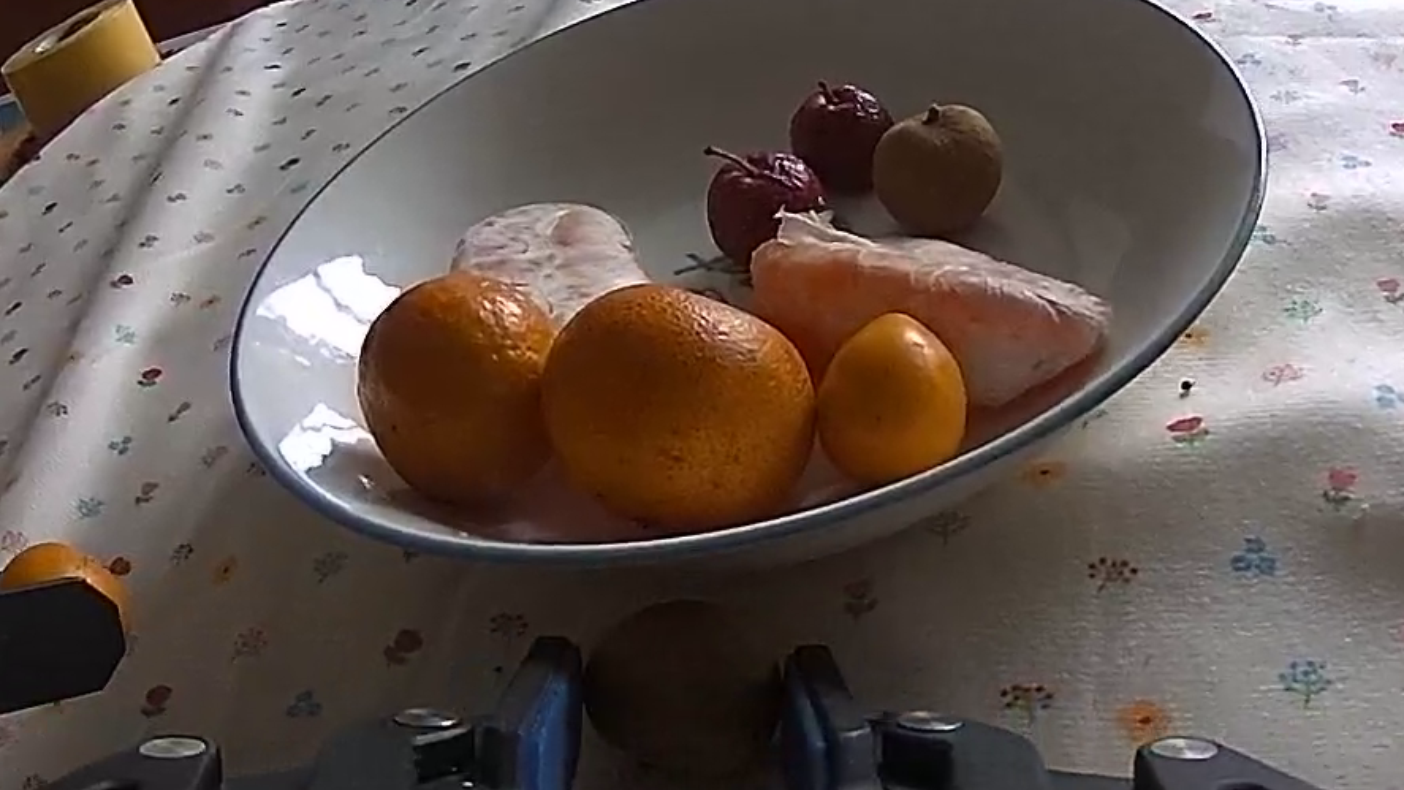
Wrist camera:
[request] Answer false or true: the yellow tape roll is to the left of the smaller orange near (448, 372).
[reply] true
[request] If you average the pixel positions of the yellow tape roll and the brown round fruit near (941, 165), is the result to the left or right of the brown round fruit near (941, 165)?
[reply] left
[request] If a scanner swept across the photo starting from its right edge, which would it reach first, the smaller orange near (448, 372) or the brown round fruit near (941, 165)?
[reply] the brown round fruit
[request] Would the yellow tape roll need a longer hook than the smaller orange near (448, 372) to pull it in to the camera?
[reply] yes
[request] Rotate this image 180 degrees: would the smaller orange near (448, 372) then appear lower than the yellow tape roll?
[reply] no
